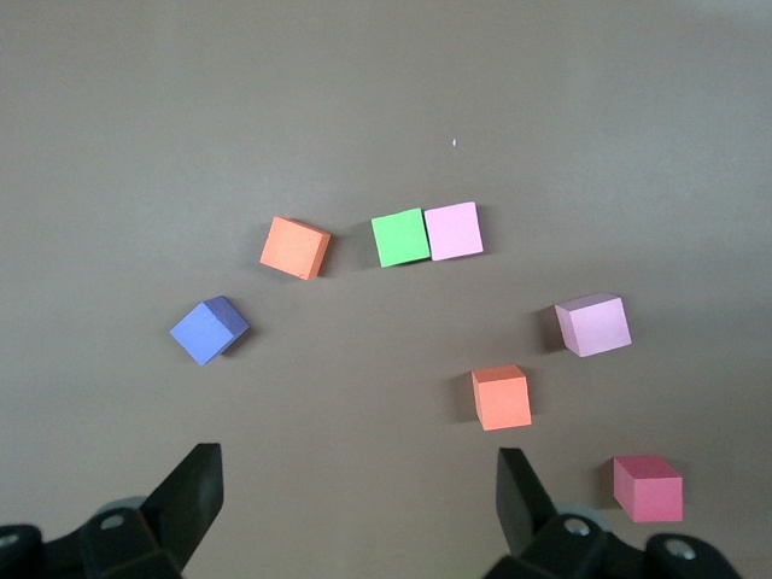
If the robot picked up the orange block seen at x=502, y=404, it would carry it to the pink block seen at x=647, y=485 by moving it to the right in the frame.
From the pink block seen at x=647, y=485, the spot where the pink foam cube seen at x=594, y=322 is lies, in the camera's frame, 77 mm left, 206 mm up and 20 mm back.
